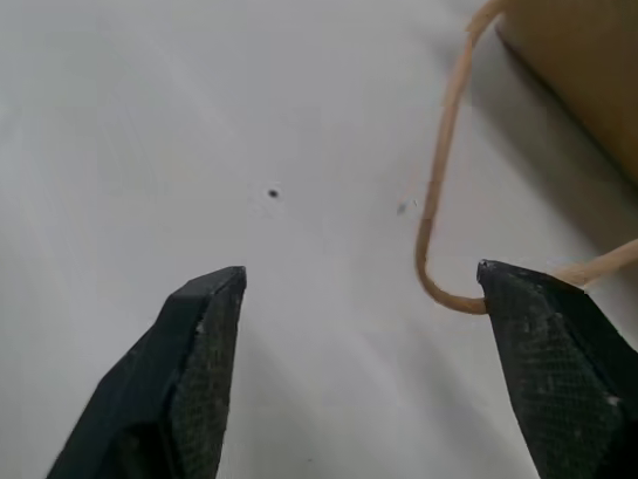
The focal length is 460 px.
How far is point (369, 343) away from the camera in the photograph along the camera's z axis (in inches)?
5.92

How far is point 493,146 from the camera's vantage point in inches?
8.66

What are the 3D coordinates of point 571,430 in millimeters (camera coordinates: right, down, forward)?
(36, 27, 66)

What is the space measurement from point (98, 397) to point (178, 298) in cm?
2.1

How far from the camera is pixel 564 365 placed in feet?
0.222

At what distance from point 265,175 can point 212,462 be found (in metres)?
0.122

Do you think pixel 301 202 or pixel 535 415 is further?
pixel 301 202

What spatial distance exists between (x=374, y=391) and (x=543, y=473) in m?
0.074

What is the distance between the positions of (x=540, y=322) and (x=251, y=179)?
0.409ft

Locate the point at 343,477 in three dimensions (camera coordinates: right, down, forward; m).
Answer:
(0.007, 0.066, 0.128)

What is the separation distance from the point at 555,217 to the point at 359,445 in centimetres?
13.6

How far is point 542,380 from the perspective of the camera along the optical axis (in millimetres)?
74

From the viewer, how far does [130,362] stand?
6.6cm

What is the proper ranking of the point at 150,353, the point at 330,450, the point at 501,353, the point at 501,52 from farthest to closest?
1. the point at 501,52
2. the point at 330,450
3. the point at 501,353
4. the point at 150,353

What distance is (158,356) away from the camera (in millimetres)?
66

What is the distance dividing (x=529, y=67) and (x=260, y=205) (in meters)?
0.184

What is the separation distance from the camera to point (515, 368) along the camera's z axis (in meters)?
0.085

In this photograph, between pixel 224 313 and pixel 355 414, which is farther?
pixel 355 414

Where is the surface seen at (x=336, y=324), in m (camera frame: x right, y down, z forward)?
(0.006, 0.028, 0.152)

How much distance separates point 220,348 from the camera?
8.0 centimetres

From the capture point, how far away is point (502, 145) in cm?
22.3

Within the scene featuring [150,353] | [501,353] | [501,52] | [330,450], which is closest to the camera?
[150,353]
